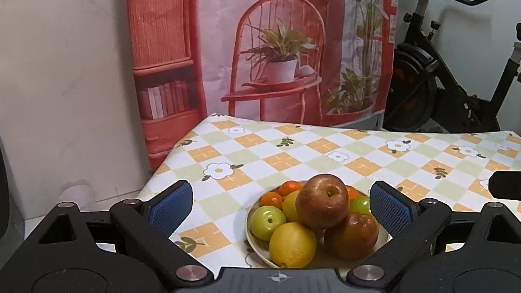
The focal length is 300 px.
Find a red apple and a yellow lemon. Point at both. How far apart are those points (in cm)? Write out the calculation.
Red apple: pixel (322, 198), depth ≈ 31.7 cm
Yellow lemon: pixel (293, 243), depth ≈ 31.3 cm
Gap across the image ≈ 6.1 cm
Depth gap = 31.7 − 31.3 = 0.4 cm
Straight-line distance = √(gap across the image² + depth gap²) = √(6.1² + 0.4²) = 6.1 cm
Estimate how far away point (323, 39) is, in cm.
118.0
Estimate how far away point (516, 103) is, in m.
1.253
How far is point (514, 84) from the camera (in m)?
1.245
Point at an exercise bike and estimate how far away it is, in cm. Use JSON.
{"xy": [416, 98], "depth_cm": 150.2}
